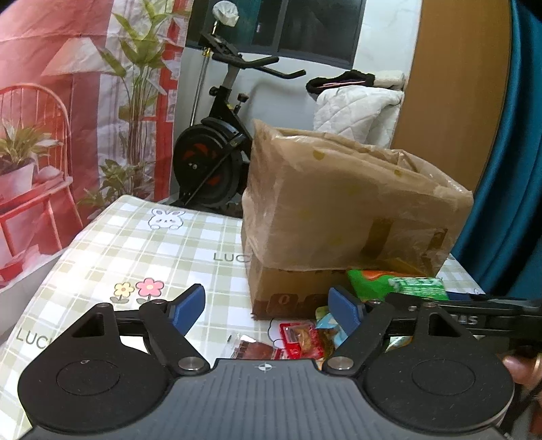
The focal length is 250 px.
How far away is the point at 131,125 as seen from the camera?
31.28 inches

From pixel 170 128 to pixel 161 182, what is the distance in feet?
0.814

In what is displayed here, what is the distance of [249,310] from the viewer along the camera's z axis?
332 mm

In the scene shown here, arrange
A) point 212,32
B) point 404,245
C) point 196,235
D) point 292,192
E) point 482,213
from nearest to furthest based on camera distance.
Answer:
point 292,192 < point 404,245 < point 196,235 < point 482,213 < point 212,32

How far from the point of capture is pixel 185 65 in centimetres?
121.1

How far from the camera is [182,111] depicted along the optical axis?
4.508 feet

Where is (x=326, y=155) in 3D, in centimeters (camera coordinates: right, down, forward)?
(5.3, -6.4, 20.8)

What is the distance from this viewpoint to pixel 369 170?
0.706 ft

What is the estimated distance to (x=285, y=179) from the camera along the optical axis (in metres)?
0.215

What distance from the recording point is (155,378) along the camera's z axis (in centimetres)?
5.0

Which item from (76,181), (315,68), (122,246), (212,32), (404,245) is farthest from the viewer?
(212,32)

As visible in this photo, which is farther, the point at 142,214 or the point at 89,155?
the point at 89,155

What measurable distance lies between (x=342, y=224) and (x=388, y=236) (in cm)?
6.6

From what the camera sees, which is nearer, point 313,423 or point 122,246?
point 313,423

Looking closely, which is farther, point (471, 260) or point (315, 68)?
point (315, 68)

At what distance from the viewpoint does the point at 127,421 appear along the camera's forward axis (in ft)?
0.114

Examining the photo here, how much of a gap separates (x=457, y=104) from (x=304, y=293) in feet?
2.190

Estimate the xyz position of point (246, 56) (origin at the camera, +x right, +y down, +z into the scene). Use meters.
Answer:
(-0.116, -1.032, 1.255)

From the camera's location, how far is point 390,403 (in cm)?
4.1

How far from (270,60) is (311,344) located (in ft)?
3.011

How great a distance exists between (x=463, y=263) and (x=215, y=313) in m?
0.750

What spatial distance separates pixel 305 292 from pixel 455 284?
433 millimetres

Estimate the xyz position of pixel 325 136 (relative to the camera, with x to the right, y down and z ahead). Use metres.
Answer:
(0.099, -0.154, 0.394)
